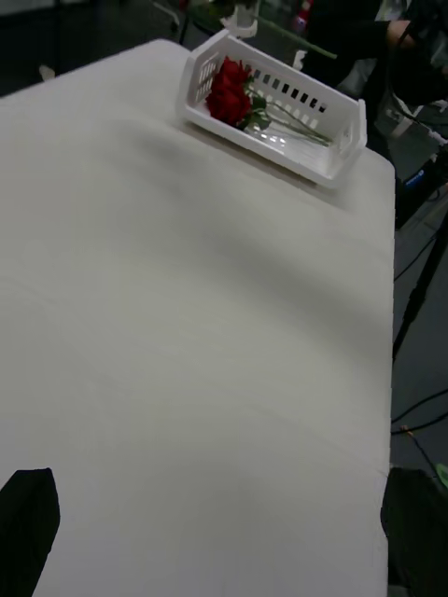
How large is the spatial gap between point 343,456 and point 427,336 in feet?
5.166

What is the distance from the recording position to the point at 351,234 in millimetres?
698

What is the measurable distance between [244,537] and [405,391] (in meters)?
1.379

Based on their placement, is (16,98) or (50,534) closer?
(50,534)

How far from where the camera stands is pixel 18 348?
0.357 m

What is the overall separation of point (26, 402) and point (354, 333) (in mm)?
424

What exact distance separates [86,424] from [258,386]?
0.189 metres

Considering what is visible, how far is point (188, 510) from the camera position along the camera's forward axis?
1.055ft

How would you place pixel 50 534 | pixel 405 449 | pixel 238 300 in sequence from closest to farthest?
1. pixel 50 534
2. pixel 238 300
3. pixel 405 449

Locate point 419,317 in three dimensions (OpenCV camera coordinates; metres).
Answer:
(0.978, 0.093, 1.803)

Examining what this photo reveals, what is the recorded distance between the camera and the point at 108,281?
442 mm

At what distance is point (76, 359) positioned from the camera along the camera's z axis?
14.56 inches

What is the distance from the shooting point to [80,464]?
31.5 centimetres

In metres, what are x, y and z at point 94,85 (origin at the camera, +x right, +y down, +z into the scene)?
(-0.249, -0.419, 0.710)

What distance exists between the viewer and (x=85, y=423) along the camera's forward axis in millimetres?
336

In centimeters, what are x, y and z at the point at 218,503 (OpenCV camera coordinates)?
(-0.3, 18.8, 33.4)

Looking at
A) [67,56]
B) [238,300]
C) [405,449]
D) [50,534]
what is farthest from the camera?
[67,56]

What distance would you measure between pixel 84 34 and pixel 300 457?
3126 millimetres

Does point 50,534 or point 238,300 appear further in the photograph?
point 238,300

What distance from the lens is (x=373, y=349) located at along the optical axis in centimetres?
52.6

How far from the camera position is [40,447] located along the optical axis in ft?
1.025

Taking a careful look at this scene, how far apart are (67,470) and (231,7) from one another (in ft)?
2.105

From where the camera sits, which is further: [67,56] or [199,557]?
[67,56]
